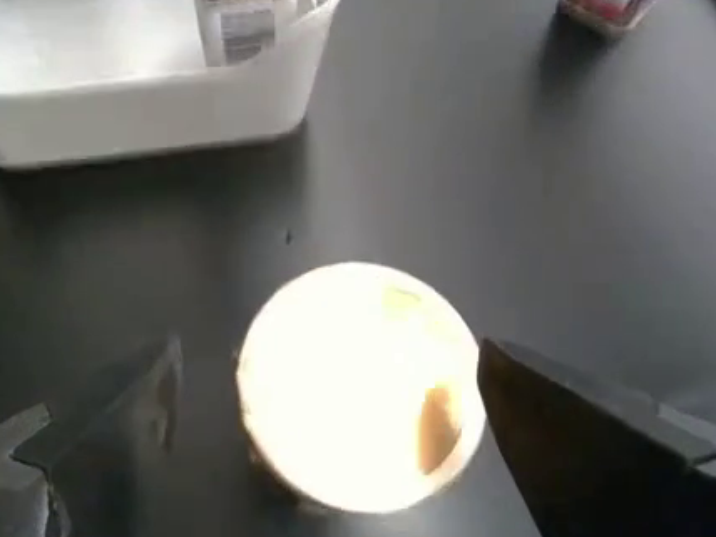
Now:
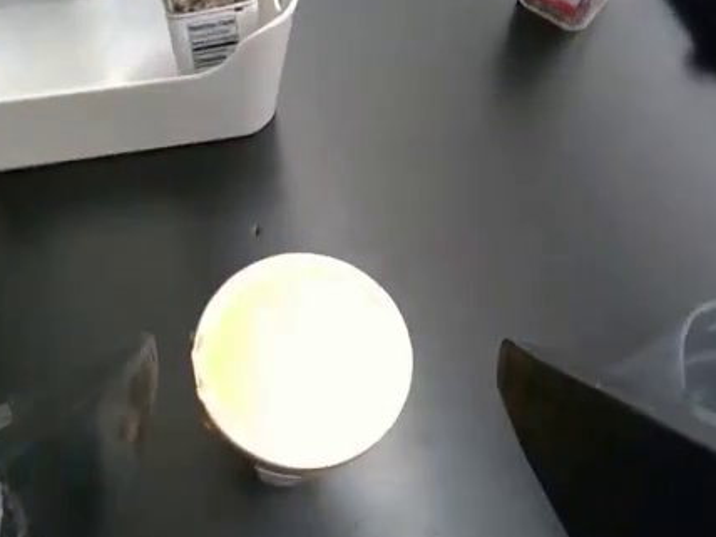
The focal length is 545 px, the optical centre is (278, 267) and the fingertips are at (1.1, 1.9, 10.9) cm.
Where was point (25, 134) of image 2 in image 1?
[47, 129]
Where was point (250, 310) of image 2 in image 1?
[291, 330]
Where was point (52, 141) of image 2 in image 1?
[73, 137]
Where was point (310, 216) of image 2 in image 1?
[342, 223]
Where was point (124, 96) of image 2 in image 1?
[150, 90]
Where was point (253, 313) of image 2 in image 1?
[295, 334]
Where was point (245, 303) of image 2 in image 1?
[285, 323]
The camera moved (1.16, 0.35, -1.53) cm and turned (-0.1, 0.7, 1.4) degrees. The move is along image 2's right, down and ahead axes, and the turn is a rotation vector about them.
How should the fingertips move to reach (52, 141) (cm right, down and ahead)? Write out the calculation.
In image 1: (73, 137)
Lens distortion: small, but there's too little parallax to triangulate reliably
Depth by eye ≈ 27.7 cm
Right of the camera = (x - centre x) * depth / focal length = (52 - 278) * 27.7 / 545 = -11.5 cm
Down from the camera = (y - centre y) * depth / focal length = (141 - 267) * 27.7 / 545 = -6.4 cm
Offset = (right, down, depth) - fingertips = (-11.5, -6.4, 27.7) - (1.1, 1.9, 10.9) = (-12.6, -8.3, 16.8) cm
Between the fingers? no
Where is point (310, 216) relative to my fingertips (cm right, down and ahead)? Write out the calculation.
In image 1: (342, 223)
Lens distortion: small
Corrected for the turn = (342, 223) rotated by (0.1, -0.7, -1.4) degrees = (334, 221)
Parallax in x = 334 - 310 = 24 px
Pixels from centre = 334 - 278 = 56 px
Depth = (focal length * move right - pixels from centre * move ahead) / parallax = (545 * 1.16 - 56 * (-1.53)) / 24 = (632.2 - (-85.68)) / 24 = 717.88 / 24 = 29.9 cm
Right of the camera = (x - centre x) * depth / focal length = (310 - 278) * 29.9 / 545 = 1.8 cm
Down from the camera = (y - centre y) * depth / focal length = (216 - 267) * 29.9 / 545 = -2.8 cm
Offset = (right, down, depth) - fingertips = (1.8, -2.8, 29.9) - (1.1, 1.9, 10.9) = (0.7, -4.7, 19.0) cm
Between the fingers? no
